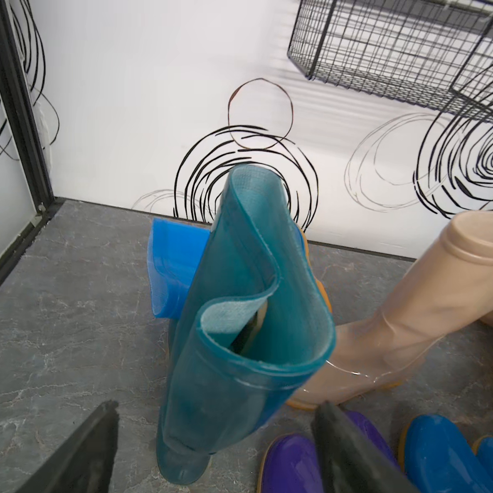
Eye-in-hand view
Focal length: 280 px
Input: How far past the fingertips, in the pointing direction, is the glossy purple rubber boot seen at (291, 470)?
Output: 9.4 cm.
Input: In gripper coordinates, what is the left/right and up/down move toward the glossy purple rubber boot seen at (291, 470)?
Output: Right by 7.3 cm, down by 21.9 cm.
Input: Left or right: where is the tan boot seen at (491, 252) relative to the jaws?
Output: Right.
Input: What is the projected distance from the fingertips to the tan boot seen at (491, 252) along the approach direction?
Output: 12.5 cm.
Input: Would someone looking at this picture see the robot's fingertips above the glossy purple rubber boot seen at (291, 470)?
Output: Yes.
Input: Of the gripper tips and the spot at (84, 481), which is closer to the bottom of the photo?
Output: The spot at (84, 481).
